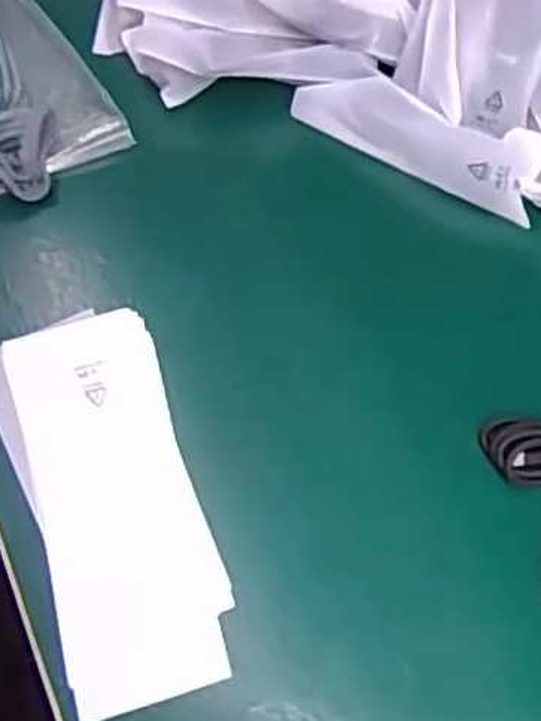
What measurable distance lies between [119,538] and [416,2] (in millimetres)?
371

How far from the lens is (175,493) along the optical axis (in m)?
0.459

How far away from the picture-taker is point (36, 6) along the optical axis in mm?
570

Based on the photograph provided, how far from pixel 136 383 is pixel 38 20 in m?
0.259

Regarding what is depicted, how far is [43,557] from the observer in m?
0.444

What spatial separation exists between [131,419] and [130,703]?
0.137 meters

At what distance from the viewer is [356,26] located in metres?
0.533

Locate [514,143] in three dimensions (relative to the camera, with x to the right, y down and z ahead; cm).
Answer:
(14.2, -12.7, 50.6)

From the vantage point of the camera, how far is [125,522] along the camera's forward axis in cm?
45.4

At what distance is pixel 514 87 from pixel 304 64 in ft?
0.420

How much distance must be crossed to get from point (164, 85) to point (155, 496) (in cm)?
25.1

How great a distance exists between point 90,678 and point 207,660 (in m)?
0.054

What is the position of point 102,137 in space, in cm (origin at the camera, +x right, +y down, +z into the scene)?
(-10.1, -13.5, 53.6)

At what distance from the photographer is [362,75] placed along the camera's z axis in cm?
53.7

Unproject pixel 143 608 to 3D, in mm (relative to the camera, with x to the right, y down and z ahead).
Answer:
(-60, 118, 436)

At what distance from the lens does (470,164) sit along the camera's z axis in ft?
1.667

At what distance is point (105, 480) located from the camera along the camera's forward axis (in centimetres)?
46.0

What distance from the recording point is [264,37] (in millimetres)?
538
